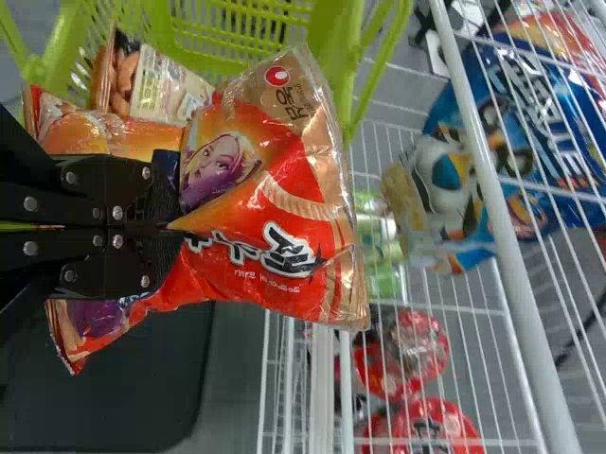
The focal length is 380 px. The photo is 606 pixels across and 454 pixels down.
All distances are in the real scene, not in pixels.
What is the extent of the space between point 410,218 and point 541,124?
187 millimetres

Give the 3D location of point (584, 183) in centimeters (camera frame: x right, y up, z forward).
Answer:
(27.4, 4.1, 36.4)

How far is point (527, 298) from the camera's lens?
0.676 feet

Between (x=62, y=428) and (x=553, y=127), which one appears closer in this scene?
(x=553, y=127)

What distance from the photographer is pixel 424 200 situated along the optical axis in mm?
494

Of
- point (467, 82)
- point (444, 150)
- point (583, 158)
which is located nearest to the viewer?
point (467, 82)

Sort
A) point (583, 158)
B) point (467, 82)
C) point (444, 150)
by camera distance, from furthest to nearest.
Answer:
point (444, 150) → point (583, 158) → point (467, 82)

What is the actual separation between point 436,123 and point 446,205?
12.9 centimetres

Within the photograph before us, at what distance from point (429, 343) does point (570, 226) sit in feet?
0.86

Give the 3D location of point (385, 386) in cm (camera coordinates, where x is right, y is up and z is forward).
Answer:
(12.0, -24.8, 56.8)

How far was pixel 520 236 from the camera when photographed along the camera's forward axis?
0.40 metres

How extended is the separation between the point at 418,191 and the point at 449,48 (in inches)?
8.86

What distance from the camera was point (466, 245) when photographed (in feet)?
1.50

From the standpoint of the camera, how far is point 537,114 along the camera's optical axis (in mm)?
401

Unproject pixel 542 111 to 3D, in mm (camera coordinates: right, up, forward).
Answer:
(254, 123, 399)

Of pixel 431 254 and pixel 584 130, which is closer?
pixel 584 130

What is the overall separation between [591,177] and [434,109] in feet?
0.77

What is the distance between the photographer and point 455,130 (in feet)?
1.57

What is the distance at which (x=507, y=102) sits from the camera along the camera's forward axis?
426 mm

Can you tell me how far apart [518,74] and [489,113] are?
2.00 inches

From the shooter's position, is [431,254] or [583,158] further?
[431,254]

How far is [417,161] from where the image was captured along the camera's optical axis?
515 mm

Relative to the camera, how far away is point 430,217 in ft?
1.58
